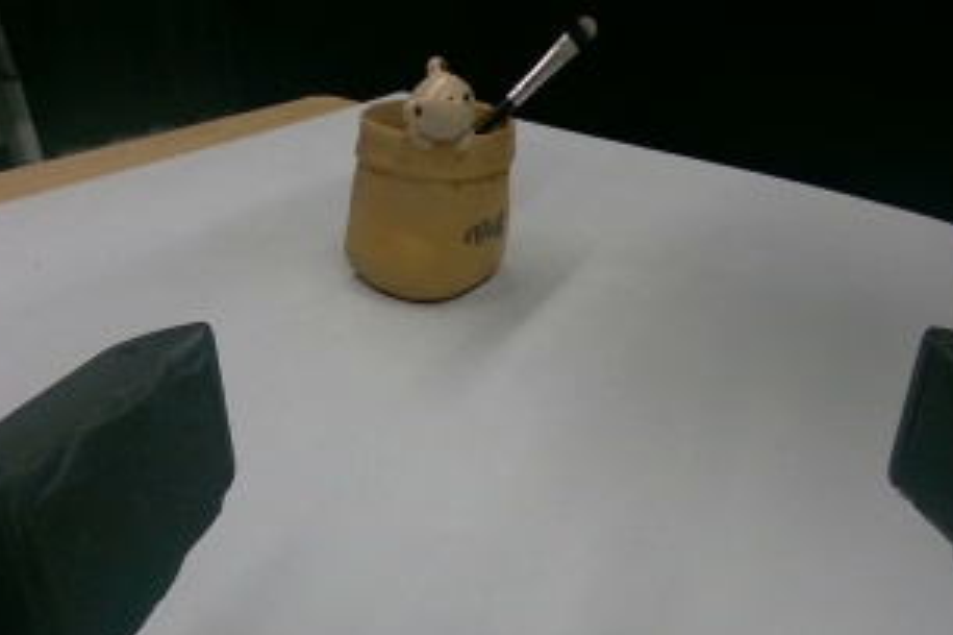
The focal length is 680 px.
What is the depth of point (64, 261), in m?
0.33
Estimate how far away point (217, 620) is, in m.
0.18
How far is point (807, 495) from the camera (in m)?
0.24
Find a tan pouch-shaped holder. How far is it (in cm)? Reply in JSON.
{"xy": [426, 217], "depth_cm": 30.7}
